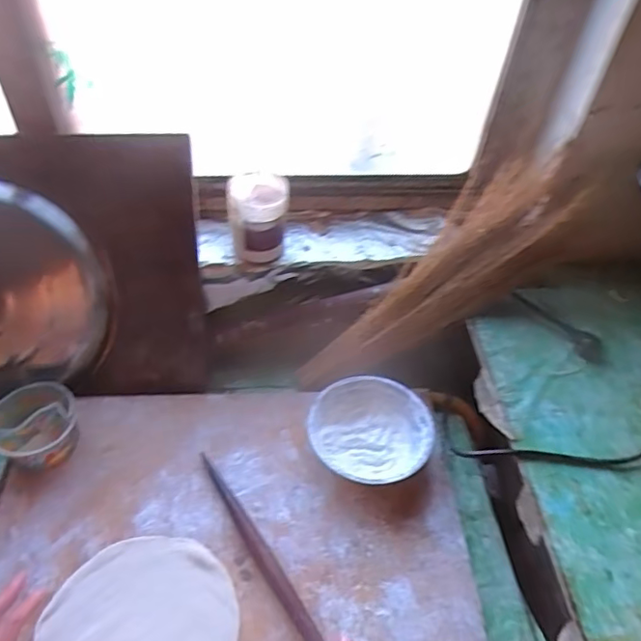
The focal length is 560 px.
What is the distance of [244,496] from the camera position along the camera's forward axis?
0.734 meters

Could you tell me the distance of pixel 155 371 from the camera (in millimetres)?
852

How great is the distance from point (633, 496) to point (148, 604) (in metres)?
0.573

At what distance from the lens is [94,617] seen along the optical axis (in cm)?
62.3

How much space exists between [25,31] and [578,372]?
2.745 feet

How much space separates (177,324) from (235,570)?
0.358 meters

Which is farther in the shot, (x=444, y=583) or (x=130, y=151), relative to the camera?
(x=130, y=151)

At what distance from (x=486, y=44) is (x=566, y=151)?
174mm

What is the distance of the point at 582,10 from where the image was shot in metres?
0.690

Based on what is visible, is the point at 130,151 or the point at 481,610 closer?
the point at 481,610

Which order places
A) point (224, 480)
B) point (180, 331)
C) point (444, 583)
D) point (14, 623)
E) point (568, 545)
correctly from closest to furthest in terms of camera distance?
point (14, 623), point (568, 545), point (444, 583), point (224, 480), point (180, 331)

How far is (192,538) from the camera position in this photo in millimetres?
696

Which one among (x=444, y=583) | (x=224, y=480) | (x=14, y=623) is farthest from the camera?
(x=224, y=480)

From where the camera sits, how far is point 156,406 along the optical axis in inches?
32.26

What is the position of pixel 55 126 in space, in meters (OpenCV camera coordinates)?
(-0.375, -0.274, 0.786)

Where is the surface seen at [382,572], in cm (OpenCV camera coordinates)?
(7.6, 30.7, 67.5)

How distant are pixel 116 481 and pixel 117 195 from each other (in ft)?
1.296

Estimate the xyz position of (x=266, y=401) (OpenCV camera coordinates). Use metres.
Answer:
(-0.080, 0.121, 0.833)

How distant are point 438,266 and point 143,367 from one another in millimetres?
471

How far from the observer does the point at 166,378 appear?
855 millimetres

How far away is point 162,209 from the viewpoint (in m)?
0.796

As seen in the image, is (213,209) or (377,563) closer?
(377,563)

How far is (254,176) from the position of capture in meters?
0.817
